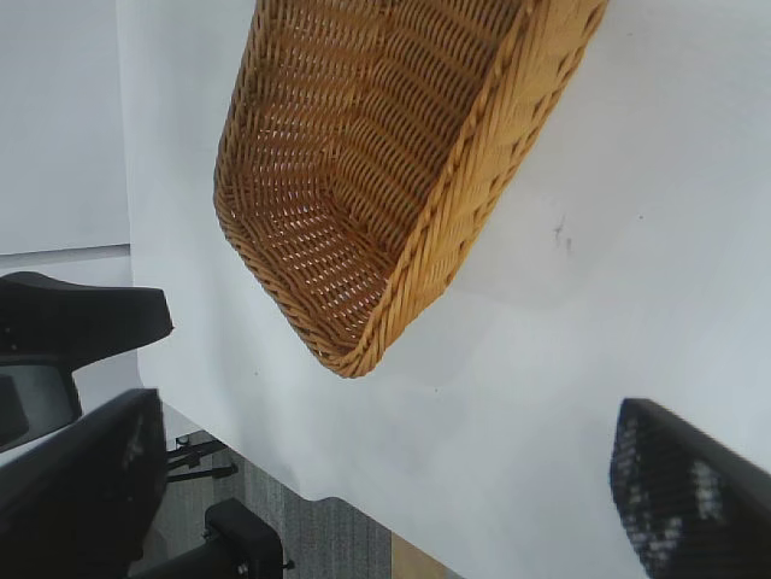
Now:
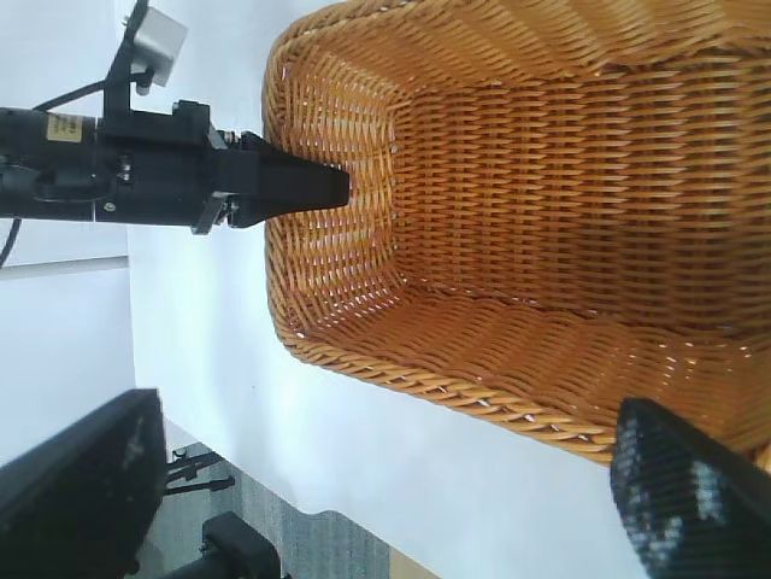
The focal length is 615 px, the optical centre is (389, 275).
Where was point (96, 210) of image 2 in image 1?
moved
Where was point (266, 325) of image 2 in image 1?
[267, 312]
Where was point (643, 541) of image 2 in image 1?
on the gripper
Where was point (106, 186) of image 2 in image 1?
moved
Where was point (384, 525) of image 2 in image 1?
[384, 509]
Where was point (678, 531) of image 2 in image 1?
on the gripper
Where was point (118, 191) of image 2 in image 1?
moved
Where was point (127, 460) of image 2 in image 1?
on the gripper
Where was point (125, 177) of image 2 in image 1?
moved
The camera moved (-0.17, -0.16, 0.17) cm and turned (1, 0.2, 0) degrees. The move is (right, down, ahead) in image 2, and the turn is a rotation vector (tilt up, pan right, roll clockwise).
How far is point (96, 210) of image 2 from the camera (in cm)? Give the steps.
In image 1: it moved, so can't triangulate
Depth ≈ 29.9 cm
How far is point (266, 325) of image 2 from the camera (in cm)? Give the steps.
In image 1: (267, 312)
Lens distortion: small
With the camera's turn undone = (267, 312) rotated by (-1, -0.2, 0) degrees = (265, 323)
Shift in y = 323 - 325 = -2 px, too small to triangulate
Depth ≈ 53.2 cm
